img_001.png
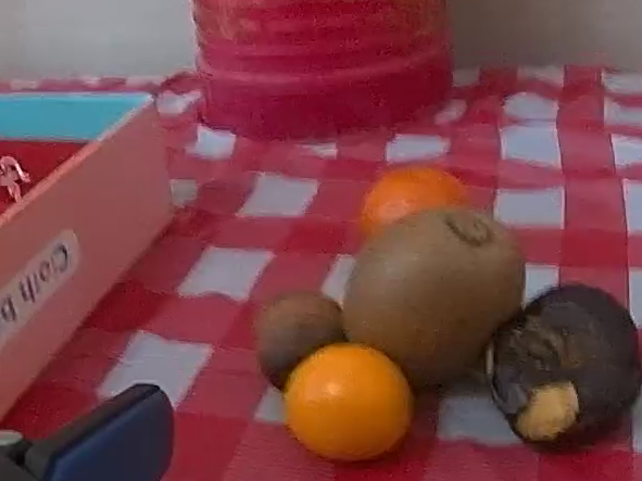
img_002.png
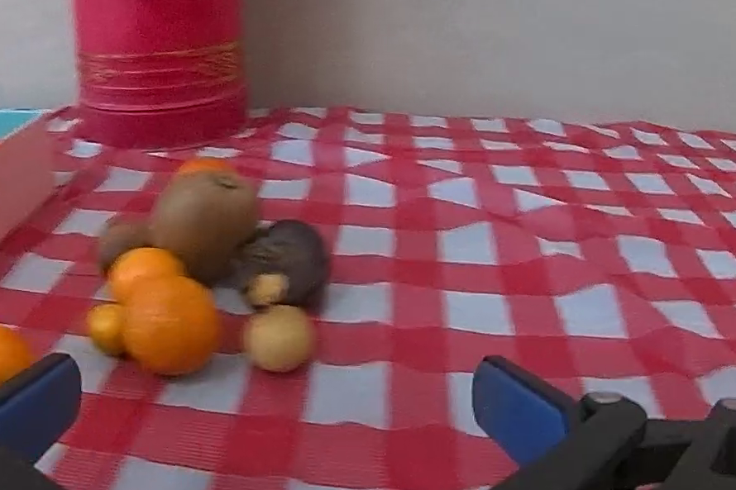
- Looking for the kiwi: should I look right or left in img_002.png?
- Left
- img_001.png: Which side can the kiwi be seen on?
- Right
